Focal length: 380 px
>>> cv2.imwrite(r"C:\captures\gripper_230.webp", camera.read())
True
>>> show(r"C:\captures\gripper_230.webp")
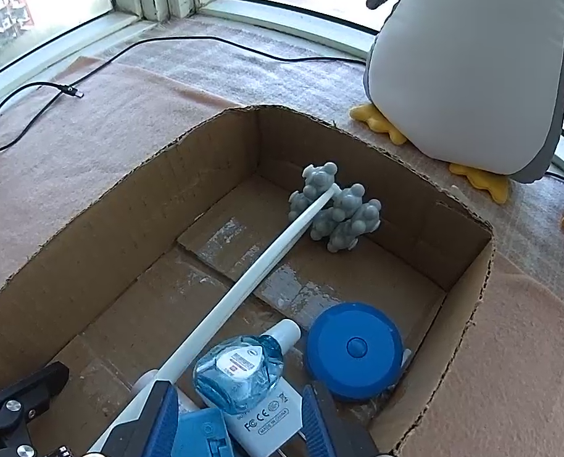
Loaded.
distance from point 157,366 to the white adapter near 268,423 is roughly 0.071 metres
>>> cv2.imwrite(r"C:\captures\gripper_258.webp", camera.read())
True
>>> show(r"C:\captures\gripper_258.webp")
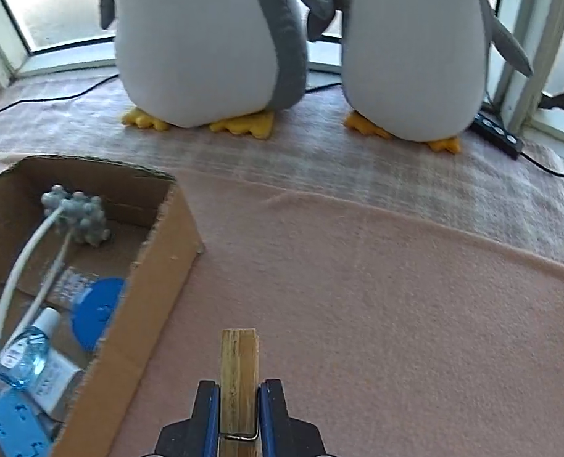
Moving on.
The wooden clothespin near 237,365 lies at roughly 0.111 metres from the camera.
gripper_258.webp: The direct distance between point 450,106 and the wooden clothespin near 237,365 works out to 0.262 metres.
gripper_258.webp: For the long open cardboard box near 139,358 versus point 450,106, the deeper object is point 450,106.
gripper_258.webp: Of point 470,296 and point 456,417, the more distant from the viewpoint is point 470,296.
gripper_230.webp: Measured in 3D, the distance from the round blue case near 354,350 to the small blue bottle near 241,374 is 0.062 metres.
